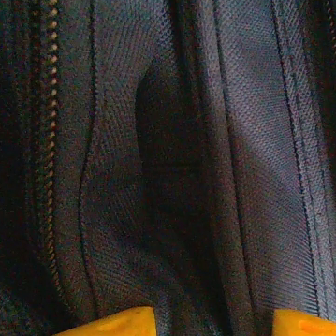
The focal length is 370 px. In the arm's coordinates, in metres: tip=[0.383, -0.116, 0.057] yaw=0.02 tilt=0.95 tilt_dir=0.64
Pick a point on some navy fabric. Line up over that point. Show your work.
Navy fabric: at (209, 245)
Going straight down, the gripper lands at: (212, 327)
Offset right in the picture ≈ -0.002 m
Offset up in the picture ≈ 0.020 m
Picture right, in the arm's axes = (cos(yaw), sin(yaw)) = (cos(0.02), sin(0.02)) = (1.000, 0.020)
Picture up, in the arm's axes = (-sin(yaw), cos(yaw)) = (-0.020, 1.000)
Move = offset right × picture right + offset up × picture up = -0.002 × (1.000, 0.020) + 0.020 × (-0.020, 1.000) = (-0.002, 0.020) m
Target = tip + move = (0.383, -0.116) + (-0.002, 0.020) = (0.381, -0.096) m
Distance to move = √((-0.002)² + 0.020²) = 0.02010 m
Already lined up (within 0.02 m)? 0.02010 ≥ 0.02, so no
